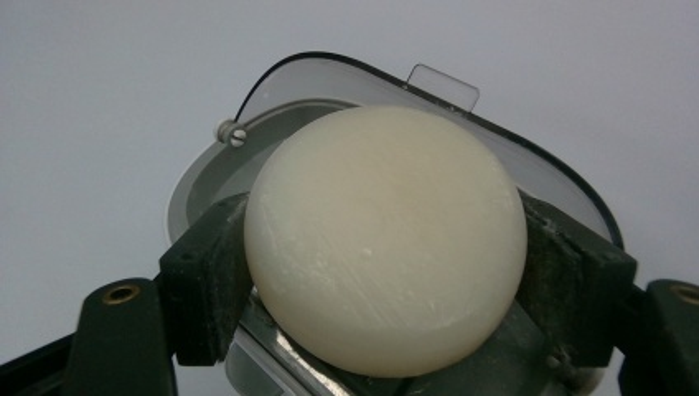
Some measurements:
### Distance of the round cream soap bar at (384, 236) from the lens? Answer not visible if you can't see it.
~7.2 cm.

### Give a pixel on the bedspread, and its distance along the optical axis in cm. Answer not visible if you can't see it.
not visible

### Find the distance between pixel (464, 65) and the camera.
~19.0 cm.

